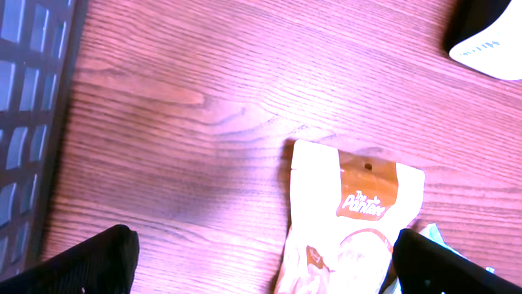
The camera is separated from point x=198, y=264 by 261 mm.
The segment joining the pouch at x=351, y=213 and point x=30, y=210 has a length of 265 mm.
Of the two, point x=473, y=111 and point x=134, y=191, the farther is point x=473, y=111.
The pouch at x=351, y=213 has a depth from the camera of 241 mm.
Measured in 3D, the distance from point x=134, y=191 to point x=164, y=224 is 42 mm.
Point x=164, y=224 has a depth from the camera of 252 mm.
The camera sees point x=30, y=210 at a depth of 206 mm.
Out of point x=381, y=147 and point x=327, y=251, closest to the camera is point x=327, y=251.
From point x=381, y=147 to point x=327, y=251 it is 122 mm.
